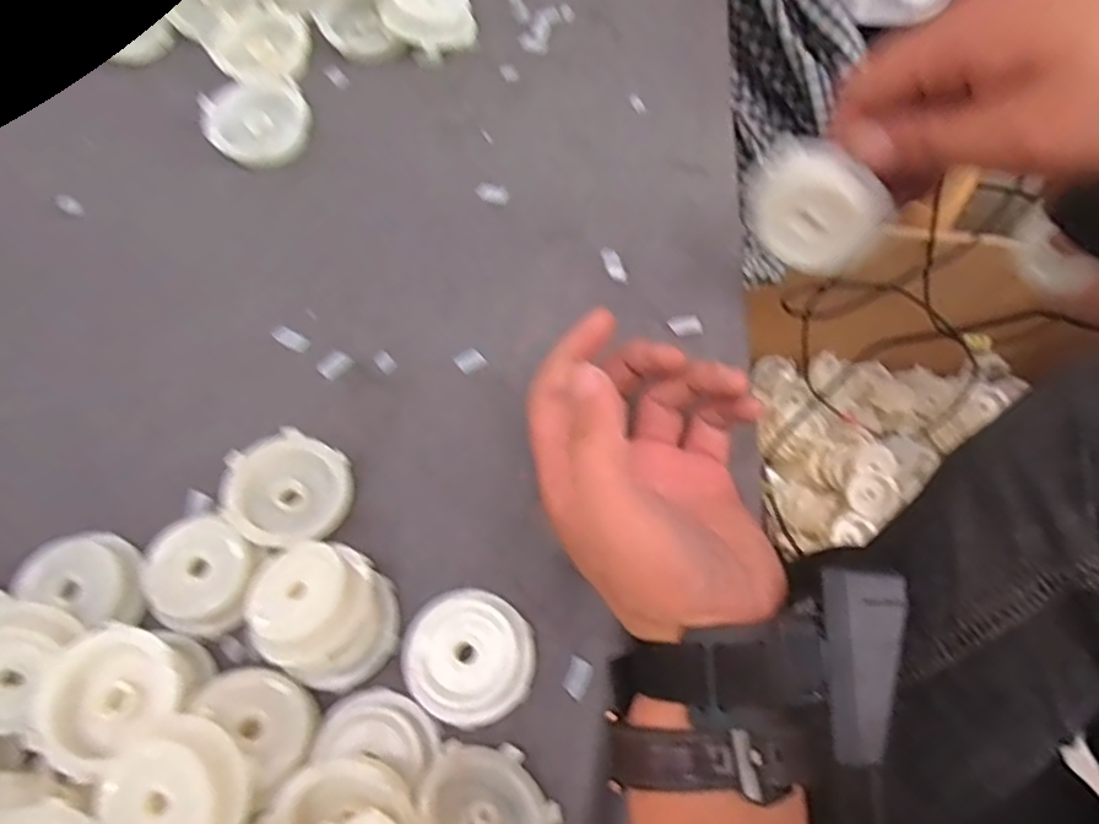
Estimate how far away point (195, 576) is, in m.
0.320
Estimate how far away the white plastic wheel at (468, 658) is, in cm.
31.5
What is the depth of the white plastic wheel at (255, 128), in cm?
43.7
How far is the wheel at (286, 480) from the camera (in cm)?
34.4
